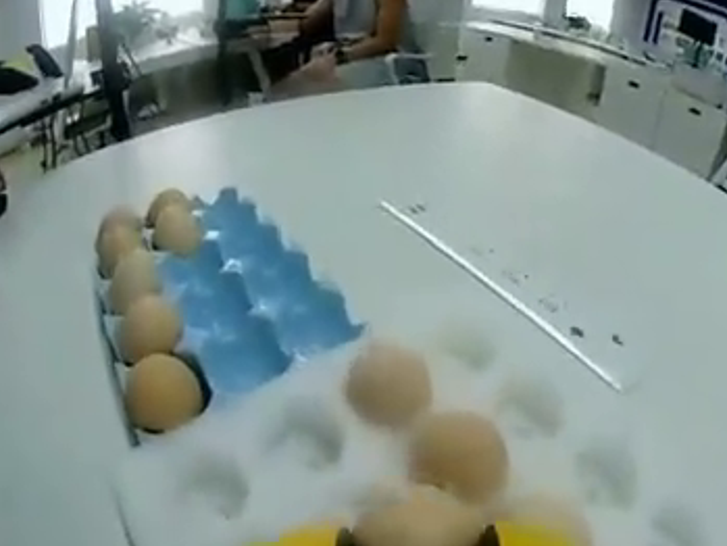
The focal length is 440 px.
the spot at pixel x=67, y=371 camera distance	0.26 metres.
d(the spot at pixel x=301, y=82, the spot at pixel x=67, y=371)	1.86 metres.
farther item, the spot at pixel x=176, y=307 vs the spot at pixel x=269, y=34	The spot at pixel x=269, y=34.
